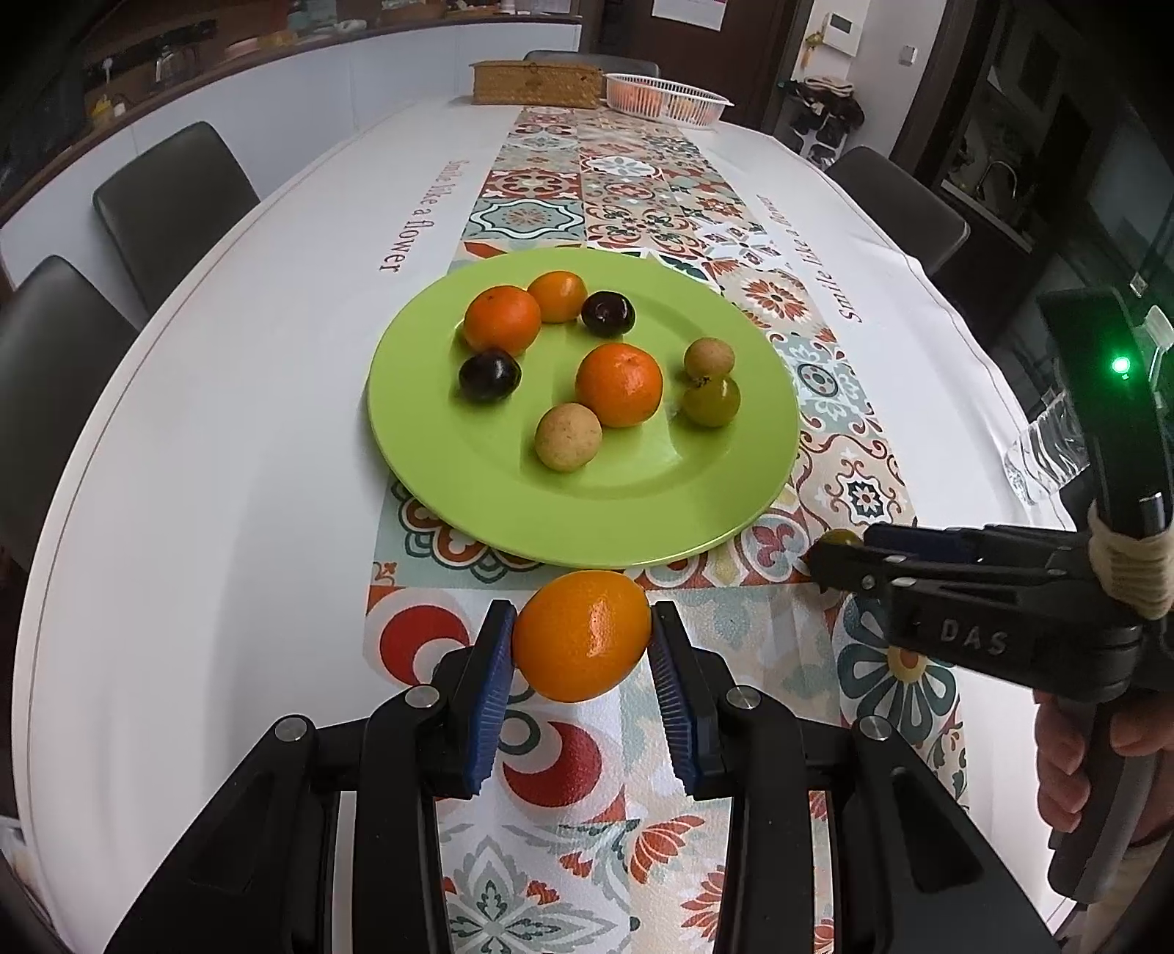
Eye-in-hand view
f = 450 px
Question: Jaw opening for the orange, in mm? Return JSON.
Answer: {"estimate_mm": 38}

Question: Along the viewing direction, how far away is the lime-green plate, in mm? Return JSON.
Answer: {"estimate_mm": 183}

Question: Which of these two is further from the camera: the patterned table runner, the white tablecloth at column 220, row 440? Return JSON.
Answer: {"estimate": "patterned table runner"}

